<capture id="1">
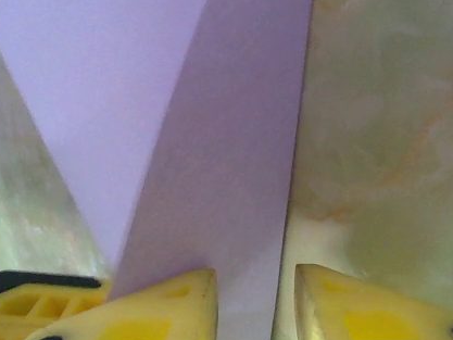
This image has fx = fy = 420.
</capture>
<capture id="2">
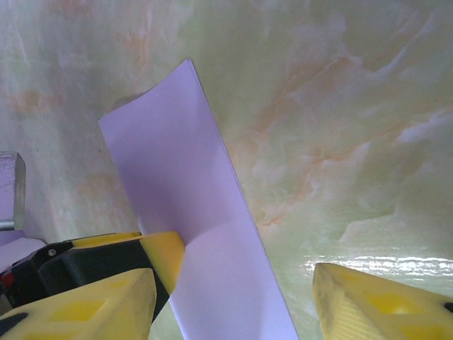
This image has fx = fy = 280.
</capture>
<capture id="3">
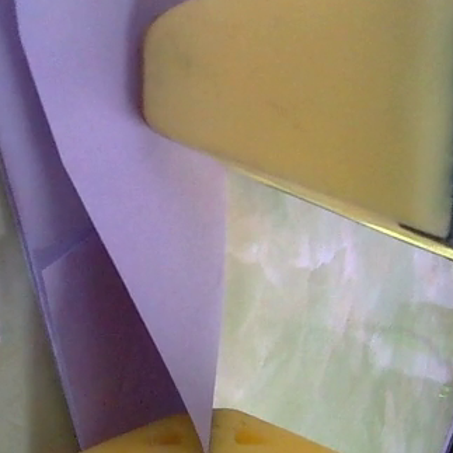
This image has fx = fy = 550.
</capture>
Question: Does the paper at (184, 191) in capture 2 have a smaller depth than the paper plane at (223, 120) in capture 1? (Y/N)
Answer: N

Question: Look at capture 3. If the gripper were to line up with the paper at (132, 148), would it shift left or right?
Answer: Left

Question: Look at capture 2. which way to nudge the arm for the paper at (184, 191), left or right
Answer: Left

